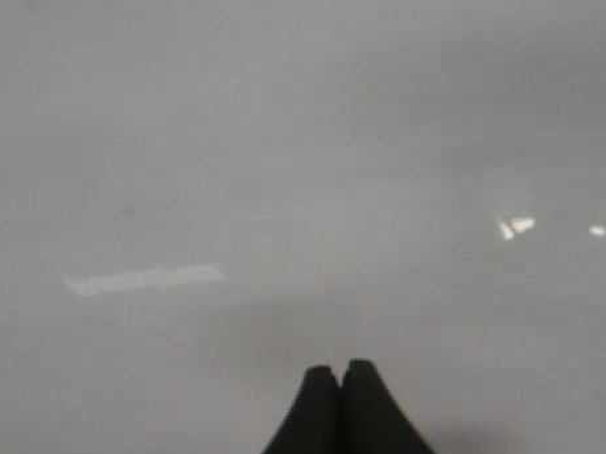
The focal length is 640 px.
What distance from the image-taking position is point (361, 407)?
95 mm

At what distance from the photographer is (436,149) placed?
17.9 centimetres

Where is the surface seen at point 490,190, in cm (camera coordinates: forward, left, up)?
(17.5, -5.1, 1.0)

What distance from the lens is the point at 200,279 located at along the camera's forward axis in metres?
0.21

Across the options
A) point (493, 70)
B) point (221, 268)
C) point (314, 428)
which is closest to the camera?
point (314, 428)

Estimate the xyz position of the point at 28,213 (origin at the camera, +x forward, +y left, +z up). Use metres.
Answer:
(0.239, 0.098, 0.005)

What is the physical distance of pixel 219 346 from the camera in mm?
217

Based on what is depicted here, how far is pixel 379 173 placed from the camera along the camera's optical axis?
0.19m

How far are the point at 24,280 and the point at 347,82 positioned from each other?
0.14 m

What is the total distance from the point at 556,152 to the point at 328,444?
0.373 feet

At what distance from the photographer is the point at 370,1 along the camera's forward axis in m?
0.18

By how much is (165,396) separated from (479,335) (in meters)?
0.11

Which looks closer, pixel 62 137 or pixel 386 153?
pixel 386 153

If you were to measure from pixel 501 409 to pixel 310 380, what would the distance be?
0.10 m

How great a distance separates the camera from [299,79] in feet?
0.62

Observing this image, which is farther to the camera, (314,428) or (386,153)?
(386,153)

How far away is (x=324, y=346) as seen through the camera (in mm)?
201

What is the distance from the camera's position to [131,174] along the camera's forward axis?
0.713 ft

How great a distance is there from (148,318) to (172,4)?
0.339 ft

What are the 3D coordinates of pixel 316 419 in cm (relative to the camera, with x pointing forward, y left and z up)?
(9.2, -0.2, -2.7)

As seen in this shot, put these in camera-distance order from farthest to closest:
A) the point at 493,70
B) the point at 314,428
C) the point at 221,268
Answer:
the point at 221,268 → the point at 493,70 → the point at 314,428
